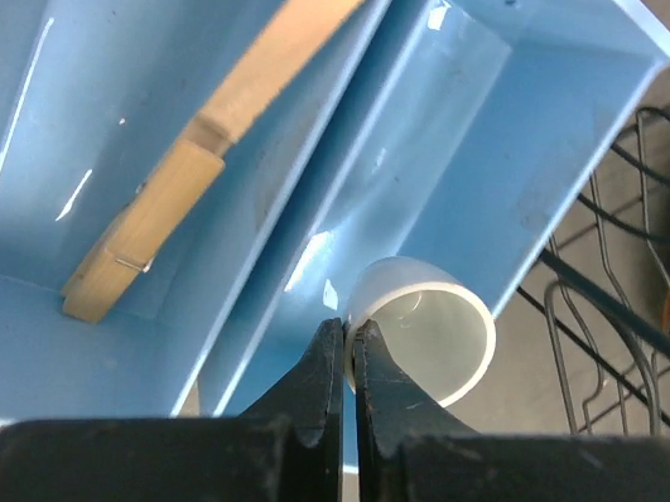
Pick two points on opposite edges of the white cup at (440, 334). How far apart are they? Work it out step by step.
Physical span ≈ 4.5 cm
Endpoints: (346, 317), (495, 344)
Apparent span = √((495 − 346)² + (344 − 317)²) = 151 px
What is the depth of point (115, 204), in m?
0.176
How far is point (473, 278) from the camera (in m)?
0.179
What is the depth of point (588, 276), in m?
0.265
